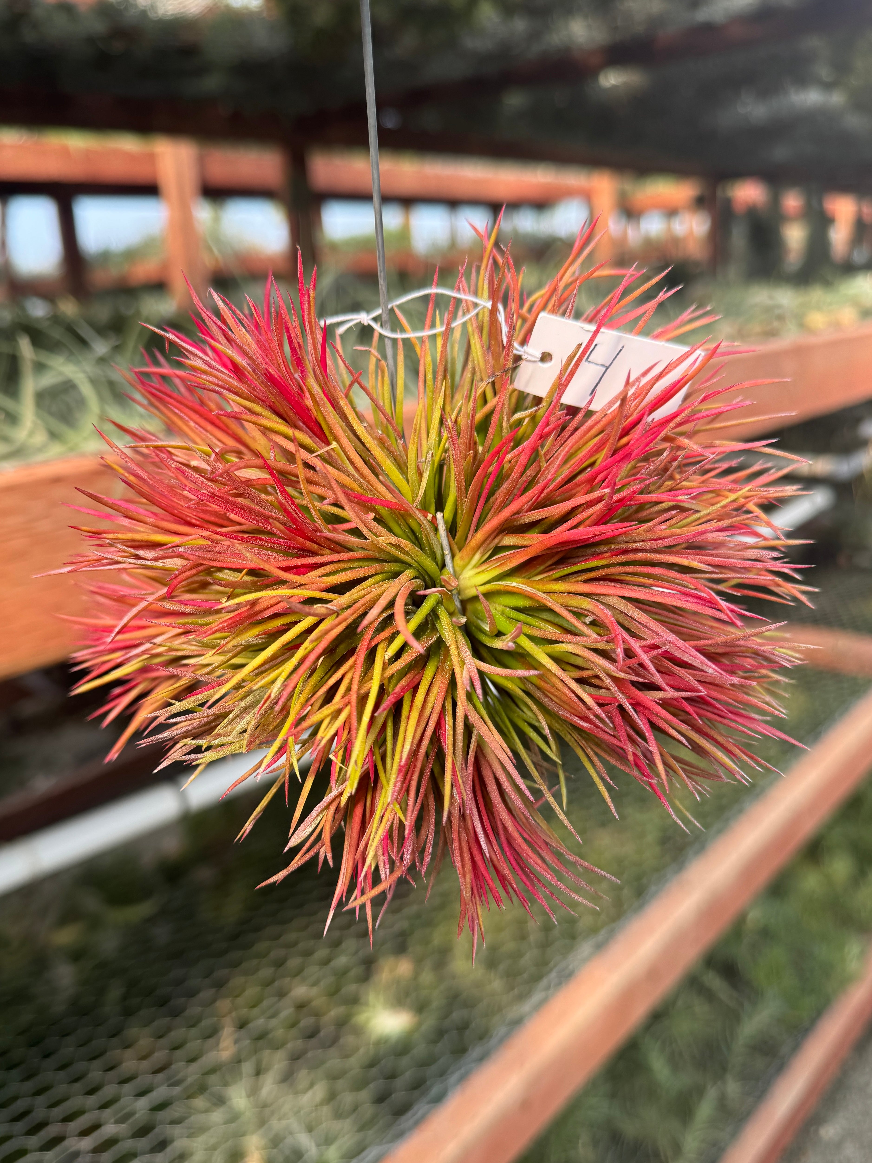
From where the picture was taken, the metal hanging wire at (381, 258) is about 25 centimeters away.
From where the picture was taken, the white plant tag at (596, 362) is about 25 centimeters away.
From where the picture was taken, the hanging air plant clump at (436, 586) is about 23 centimeters away.
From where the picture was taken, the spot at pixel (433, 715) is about 22 centimeters away.
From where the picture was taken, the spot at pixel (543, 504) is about 23 centimeters away.
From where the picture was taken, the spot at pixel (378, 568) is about 23 centimeters away.
